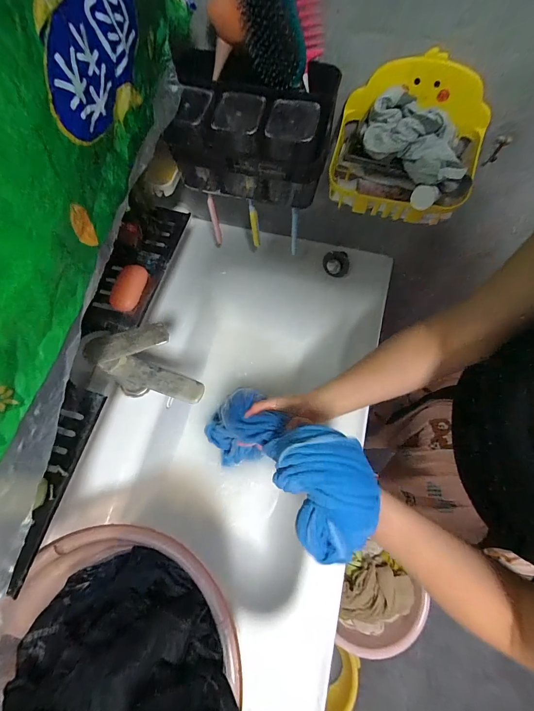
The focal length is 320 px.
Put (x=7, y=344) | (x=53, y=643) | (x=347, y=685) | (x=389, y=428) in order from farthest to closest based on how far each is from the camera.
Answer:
1. (x=347, y=685)
2. (x=389, y=428)
3. (x=53, y=643)
4. (x=7, y=344)

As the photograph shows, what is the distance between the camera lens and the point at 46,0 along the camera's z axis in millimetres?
213

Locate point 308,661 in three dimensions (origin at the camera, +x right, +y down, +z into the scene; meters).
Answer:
(0.058, 0.436, 0.458)

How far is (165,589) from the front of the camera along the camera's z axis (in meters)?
0.434

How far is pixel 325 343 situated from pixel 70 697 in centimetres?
66.7

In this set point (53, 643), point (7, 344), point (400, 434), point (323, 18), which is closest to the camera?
point (7, 344)

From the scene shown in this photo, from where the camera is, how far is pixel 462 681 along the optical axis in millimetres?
984

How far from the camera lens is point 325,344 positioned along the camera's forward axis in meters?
0.738

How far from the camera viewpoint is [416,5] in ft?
1.161

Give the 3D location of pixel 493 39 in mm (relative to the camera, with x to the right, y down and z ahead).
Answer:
(261, -365, 371)

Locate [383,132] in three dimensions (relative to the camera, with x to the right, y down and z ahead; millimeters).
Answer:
(154, -296, 427)

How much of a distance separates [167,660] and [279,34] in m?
0.736

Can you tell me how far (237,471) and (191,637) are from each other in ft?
1.040

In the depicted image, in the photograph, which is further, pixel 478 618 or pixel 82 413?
pixel 82 413

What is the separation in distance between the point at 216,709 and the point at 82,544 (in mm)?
242

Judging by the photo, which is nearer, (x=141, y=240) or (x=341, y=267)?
(x=141, y=240)

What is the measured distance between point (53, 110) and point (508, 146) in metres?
0.550

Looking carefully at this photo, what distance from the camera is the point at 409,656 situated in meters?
1.007

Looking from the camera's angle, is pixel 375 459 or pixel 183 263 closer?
pixel 183 263

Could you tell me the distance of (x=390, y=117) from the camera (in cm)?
43.1

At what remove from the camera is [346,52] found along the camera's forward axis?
40.3 centimetres

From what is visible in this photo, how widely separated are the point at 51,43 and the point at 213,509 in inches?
26.25

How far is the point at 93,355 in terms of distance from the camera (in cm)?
46.5
